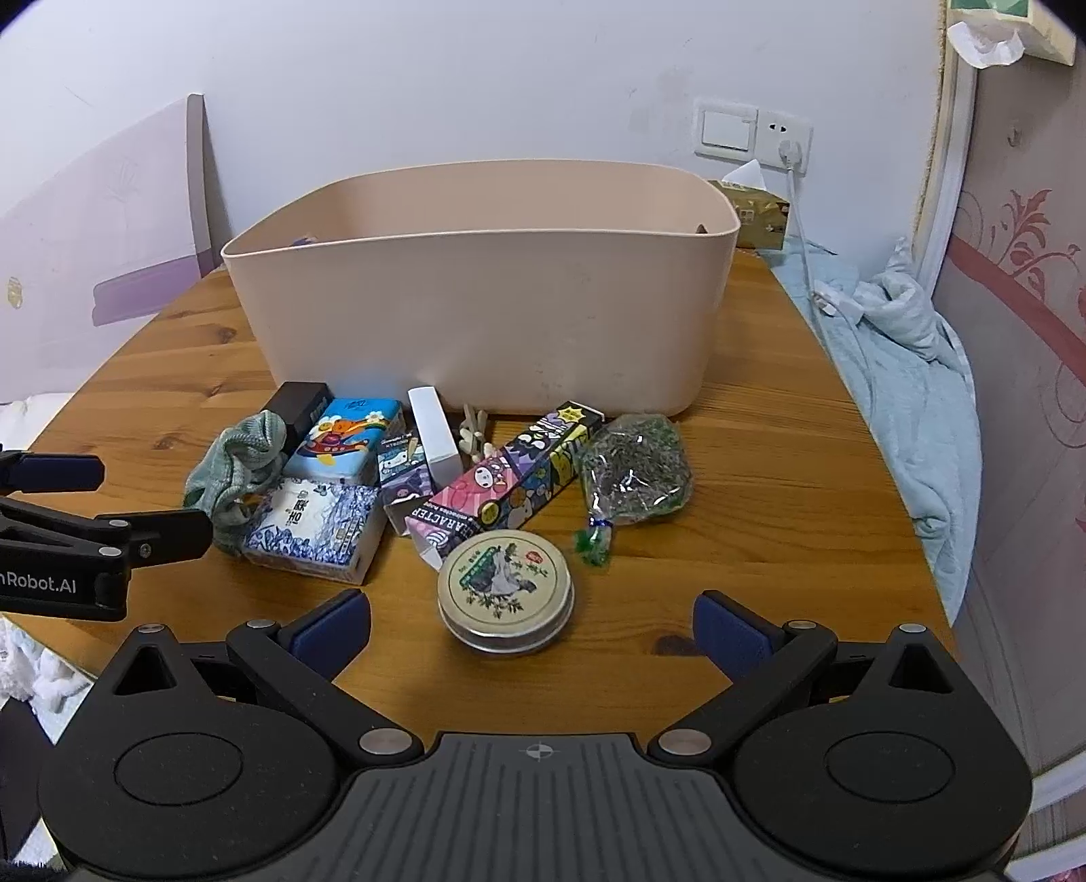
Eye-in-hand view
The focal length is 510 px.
Next: the round tin or the light blue cloth at (925, 427), which is closer to the camera?
(A) the light blue cloth
(B) the round tin
Answer: (B) the round tin
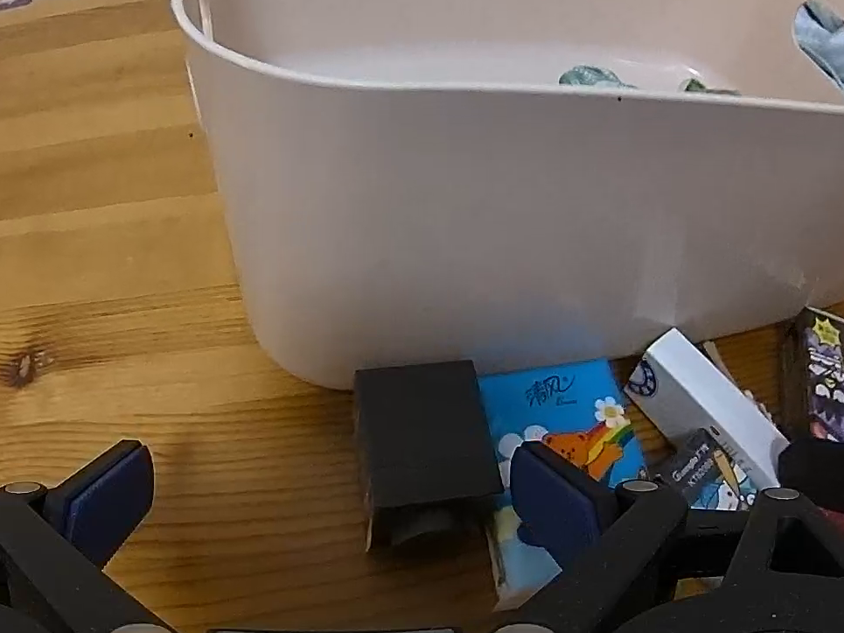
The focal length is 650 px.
Next: the small black box at (429, 473) or the beige bin, which is closer to the camera?
(A) the small black box
(B) the beige bin
Answer: (A) the small black box
